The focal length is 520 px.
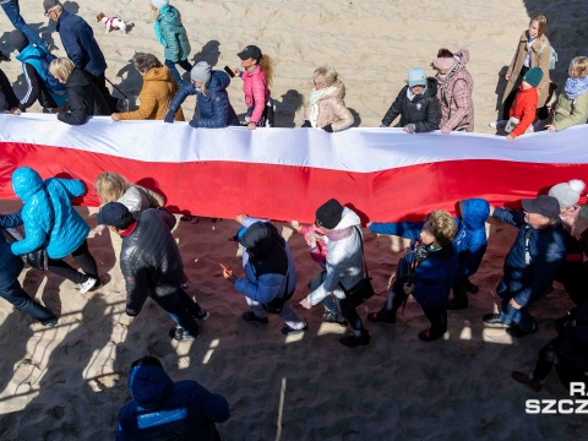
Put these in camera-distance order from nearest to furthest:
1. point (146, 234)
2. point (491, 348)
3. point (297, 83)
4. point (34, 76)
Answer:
point (146, 234), point (491, 348), point (34, 76), point (297, 83)

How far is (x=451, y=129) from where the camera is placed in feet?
18.2

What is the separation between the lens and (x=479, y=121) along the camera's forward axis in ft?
25.6

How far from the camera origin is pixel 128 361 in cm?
485

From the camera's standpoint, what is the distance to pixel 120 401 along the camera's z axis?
455 centimetres

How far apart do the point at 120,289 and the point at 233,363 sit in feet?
5.10

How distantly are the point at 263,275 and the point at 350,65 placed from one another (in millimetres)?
5914

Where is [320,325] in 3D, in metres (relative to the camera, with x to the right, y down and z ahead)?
(0.25, 1.02, 5.08)

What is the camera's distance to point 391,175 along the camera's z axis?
512 centimetres

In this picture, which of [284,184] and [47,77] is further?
[47,77]

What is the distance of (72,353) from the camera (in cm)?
492

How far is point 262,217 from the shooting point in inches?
195

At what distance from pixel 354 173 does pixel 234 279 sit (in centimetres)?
168

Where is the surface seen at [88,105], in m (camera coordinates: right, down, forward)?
(-2.31, -1.29, 5.81)

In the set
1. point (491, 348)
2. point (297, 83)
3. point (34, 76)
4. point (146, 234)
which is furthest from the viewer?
point (297, 83)

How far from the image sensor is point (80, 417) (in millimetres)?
4441

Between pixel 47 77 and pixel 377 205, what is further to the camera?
pixel 47 77

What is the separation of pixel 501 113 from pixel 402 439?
5379mm

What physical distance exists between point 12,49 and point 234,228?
20.3 feet

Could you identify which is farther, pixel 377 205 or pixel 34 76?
pixel 34 76

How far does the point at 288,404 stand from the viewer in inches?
176

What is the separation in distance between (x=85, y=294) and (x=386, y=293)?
124 inches

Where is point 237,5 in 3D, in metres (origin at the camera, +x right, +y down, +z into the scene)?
(-1.10, -4.16, 10.07)
